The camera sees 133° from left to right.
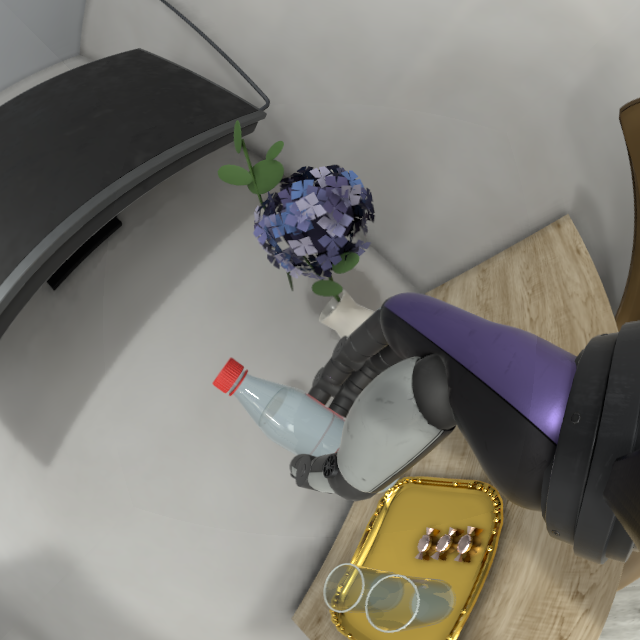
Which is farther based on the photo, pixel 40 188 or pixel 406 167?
pixel 406 167

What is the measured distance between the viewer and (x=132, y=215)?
423mm

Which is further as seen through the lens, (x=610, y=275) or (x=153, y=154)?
(x=610, y=275)

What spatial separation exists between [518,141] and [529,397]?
55.6cm

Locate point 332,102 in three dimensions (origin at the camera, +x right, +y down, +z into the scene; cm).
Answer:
(2.7, -46.1, 45.9)

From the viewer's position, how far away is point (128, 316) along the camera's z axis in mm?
375

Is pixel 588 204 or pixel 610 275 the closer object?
pixel 588 204

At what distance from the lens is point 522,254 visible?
1.528 ft

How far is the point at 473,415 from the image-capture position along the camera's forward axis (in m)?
0.089

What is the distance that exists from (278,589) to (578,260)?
2.560ft

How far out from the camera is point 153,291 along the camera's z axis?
410mm

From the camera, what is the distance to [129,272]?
15.55 inches

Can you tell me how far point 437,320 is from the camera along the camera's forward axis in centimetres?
13.7

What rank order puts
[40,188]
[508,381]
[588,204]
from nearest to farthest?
[508,381], [40,188], [588,204]

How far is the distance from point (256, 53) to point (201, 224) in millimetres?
430

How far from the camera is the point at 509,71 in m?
0.258

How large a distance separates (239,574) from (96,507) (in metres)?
0.255

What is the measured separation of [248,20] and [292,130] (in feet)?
1.030

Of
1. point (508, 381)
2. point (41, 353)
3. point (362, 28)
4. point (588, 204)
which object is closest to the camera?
point (508, 381)

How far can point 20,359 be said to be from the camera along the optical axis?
0.249m

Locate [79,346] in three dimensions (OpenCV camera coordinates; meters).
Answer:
(-0.378, 0.042, 0.317)

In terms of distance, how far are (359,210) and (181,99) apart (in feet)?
1.256

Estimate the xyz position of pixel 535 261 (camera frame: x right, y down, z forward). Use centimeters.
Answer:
(42.4, -11.5, 42.0)
